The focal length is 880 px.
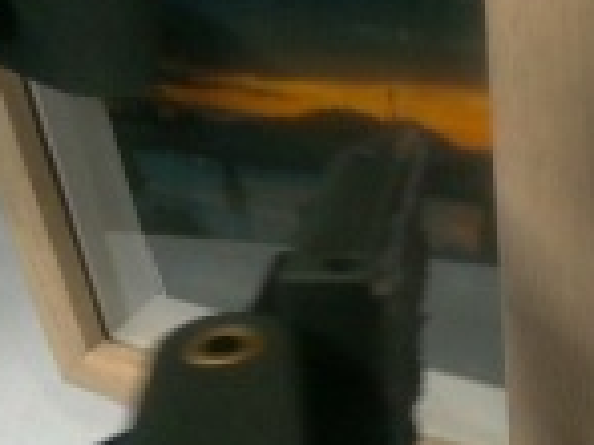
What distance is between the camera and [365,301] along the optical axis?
6.9cm

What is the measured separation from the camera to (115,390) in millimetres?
191

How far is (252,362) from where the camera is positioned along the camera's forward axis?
0.215 feet

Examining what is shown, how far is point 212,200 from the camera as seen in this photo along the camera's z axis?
0.474 ft

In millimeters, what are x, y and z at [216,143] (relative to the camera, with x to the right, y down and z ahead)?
(-11, -12, 135)

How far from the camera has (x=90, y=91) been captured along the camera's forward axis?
113 mm

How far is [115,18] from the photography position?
0.104 m

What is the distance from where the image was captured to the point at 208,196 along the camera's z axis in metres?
0.144

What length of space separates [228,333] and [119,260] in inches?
4.16

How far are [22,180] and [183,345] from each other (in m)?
0.094

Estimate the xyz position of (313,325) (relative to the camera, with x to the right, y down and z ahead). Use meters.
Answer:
(0.002, 0.008, 0.071)

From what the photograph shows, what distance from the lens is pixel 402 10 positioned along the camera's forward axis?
9.5 cm

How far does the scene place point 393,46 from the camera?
0.324 ft

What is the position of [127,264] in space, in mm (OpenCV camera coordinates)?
(-30, 7, 171)

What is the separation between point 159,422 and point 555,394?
0.209ft

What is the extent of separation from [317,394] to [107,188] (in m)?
0.091
